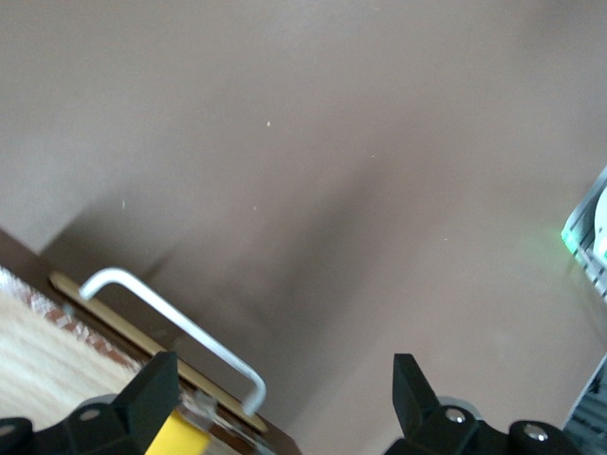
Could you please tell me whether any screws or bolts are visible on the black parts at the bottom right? Yes, there are.
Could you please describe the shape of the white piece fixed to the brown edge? It is a long, straight bar with both ends bent round towards the edge.
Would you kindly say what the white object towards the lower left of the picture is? A bar-shaped handle
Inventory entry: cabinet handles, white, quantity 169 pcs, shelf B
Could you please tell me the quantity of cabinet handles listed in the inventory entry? 169 pcs
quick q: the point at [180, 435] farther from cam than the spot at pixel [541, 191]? no
